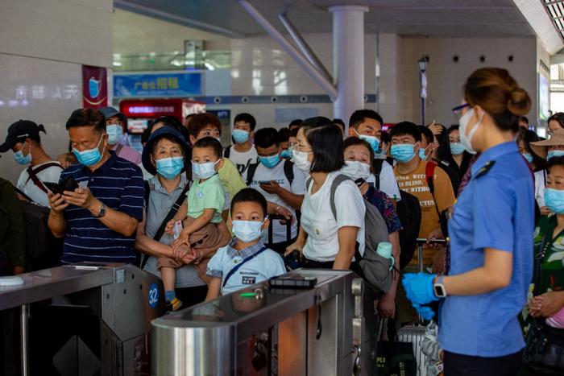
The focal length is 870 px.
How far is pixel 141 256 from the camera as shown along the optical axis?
5.68 metres

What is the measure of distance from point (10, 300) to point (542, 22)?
20.5m

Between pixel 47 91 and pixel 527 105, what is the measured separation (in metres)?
7.04

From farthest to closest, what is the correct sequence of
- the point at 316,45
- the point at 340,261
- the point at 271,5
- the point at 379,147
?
the point at 316,45
the point at 271,5
the point at 379,147
the point at 340,261

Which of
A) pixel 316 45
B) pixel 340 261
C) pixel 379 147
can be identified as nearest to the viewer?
pixel 340 261

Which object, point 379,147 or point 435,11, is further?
point 435,11

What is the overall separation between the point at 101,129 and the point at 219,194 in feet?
2.86

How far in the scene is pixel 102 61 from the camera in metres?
9.97

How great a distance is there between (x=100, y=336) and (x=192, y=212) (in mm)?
1064

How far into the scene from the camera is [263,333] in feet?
12.9

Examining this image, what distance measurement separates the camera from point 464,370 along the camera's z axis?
10.2ft

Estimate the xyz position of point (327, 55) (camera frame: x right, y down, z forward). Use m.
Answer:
(1.21, -3.54, 23.06)

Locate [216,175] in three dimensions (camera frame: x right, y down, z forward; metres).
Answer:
(-0.43, -0.08, 5.68)

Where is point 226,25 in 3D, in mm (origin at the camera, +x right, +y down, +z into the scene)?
(-1354, -3994, 21250)

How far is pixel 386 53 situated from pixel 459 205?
20364mm

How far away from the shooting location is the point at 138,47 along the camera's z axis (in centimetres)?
2809

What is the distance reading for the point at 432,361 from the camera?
4602 millimetres

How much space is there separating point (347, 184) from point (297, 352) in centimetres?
93

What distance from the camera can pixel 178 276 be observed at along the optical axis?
17.8 feet

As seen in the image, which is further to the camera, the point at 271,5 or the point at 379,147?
the point at 271,5

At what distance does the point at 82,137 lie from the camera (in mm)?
4945

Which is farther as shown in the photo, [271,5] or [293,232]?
[271,5]

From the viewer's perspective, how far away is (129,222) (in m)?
4.80
